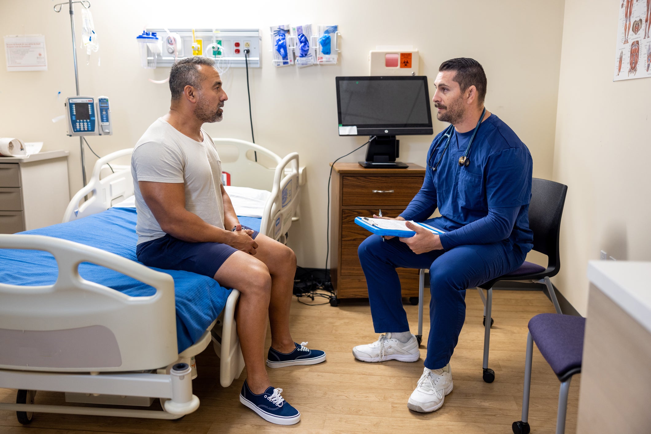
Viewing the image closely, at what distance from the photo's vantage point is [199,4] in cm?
303

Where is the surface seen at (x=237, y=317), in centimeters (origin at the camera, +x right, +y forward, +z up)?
(-32, 177, -37)

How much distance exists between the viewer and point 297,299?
9.71 feet

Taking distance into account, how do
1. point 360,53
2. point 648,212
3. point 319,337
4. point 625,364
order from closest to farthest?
point 625,364 < point 648,212 < point 319,337 < point 360,53

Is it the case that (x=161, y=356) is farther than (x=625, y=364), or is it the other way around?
(x=161, y=356)

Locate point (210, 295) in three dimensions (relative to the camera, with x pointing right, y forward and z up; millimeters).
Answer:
(-392, 1648, -267)

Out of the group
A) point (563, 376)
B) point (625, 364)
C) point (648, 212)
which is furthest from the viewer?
point (648, 212)

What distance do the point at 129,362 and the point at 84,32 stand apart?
7.72 feet

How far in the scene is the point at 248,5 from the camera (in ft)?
9.91

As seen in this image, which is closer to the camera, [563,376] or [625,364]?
[625,364]

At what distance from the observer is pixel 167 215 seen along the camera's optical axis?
5.67 feet

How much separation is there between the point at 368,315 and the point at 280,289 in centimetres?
83

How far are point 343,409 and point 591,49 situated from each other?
7.11 feet

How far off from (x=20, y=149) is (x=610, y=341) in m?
3.15

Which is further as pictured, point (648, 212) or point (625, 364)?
point (648, 212)

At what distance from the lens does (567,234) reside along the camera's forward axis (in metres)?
2.79

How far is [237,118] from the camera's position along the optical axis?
317 centimetres

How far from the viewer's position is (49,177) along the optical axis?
304 cm

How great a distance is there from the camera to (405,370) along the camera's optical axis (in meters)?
2.12

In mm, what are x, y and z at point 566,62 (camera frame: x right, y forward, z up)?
(1429, 2859, 914)

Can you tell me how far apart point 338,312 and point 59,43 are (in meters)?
2.48

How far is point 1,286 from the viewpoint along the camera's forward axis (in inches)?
51.9

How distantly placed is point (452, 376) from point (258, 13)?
7.82 ft
